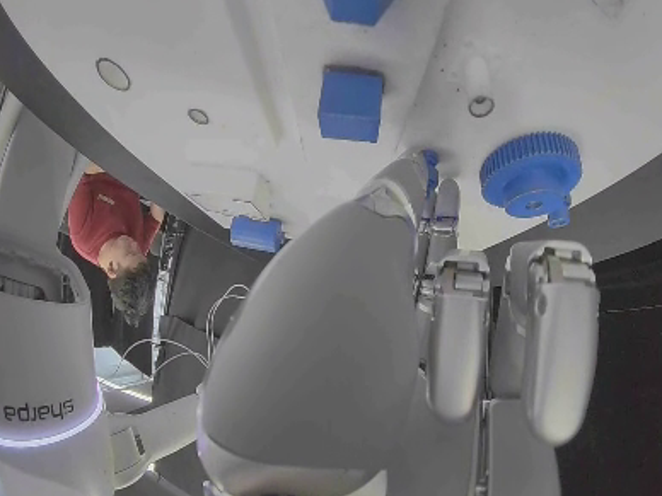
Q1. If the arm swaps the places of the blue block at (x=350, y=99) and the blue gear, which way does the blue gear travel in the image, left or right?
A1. Left.

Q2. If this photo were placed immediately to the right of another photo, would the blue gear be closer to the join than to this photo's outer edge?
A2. No.

